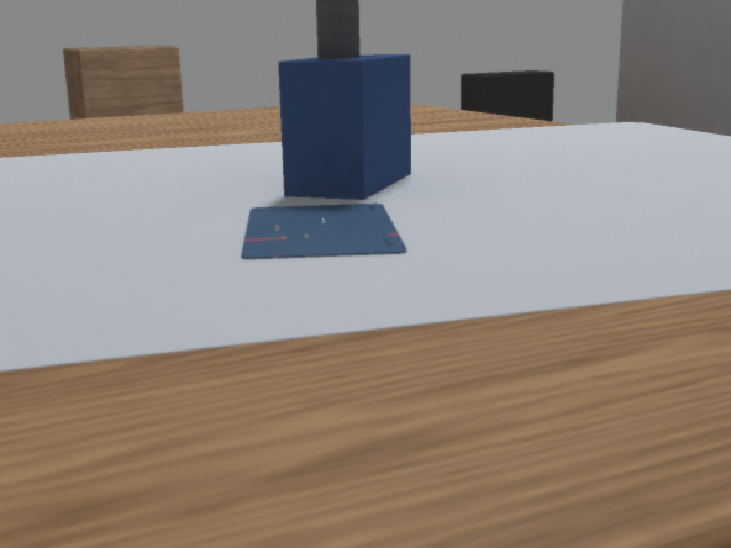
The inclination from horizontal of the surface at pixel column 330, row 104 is 90°.
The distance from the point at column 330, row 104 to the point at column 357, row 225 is 7 centimetres.
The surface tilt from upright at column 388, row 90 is 0°.
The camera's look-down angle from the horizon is 15°.
